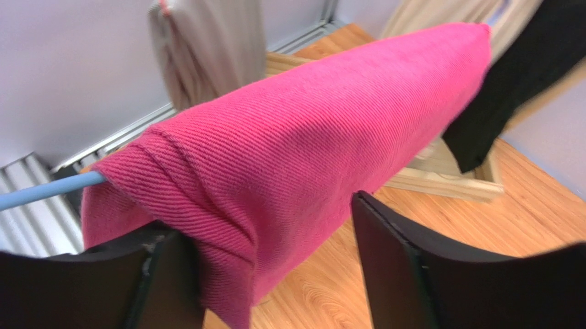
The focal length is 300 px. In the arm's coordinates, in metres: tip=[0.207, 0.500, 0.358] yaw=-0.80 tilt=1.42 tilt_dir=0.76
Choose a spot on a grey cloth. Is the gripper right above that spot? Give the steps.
Grey cloth: pixel (206, 31)
Spot straight below the gripper: (287, 197)
Error right in the picture ≈ -0.078 m
Error up in the picture ≈ 0.207 m
Picture right, in the arm's axes = (cos(yaw), sin(yaw)) = (cos(-0.80), sin(-0.80)) = (0.697, -0.717)
Picture up, in the arm's axes = (-sin(yaw), cos(yaw)) = (0.717, 0.697)
Move = error right · picture right + error up · picture up = -0.078 · (0.697, -0.717) + 0.207 · (0.717, 0.697) = (0.094, 0.200) m
New position = tip + move = (0.207, 0.500) + (0.094, 0.200) = (0.301, 0.700) m
Distance to move = √(0.094² + 0.200²) = 0.221 m
Lined up (within 0.02 m)? 0.221 ≥ 0.02, so no
